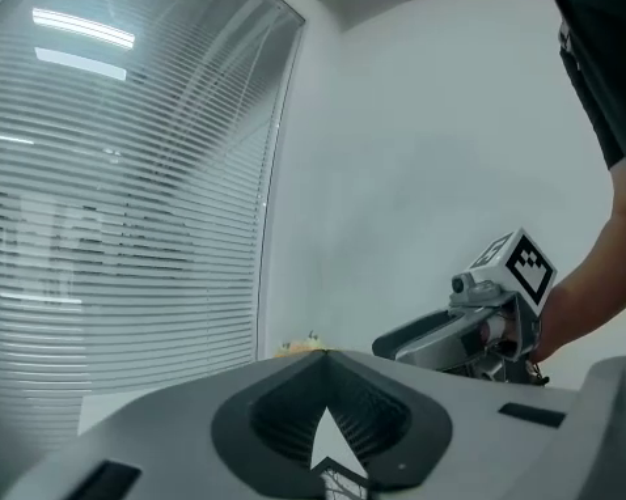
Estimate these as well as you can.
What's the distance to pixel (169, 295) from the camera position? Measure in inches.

18.2

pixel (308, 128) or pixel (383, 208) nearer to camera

pixel (383, 208)

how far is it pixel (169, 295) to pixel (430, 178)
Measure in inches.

33.5

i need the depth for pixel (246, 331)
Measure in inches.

25.8

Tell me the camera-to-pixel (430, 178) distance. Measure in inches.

22.4

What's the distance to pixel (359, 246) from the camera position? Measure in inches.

27.6

